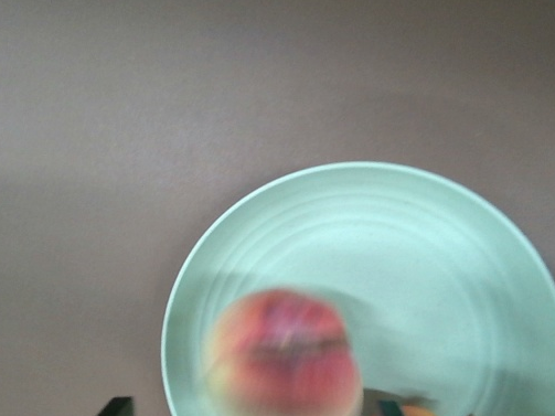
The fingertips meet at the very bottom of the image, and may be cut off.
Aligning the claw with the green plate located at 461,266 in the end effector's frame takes 11.3 centimetres to the right and 4.3 centimetres up.
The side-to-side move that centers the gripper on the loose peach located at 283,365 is 0.9 centimetres to the right.
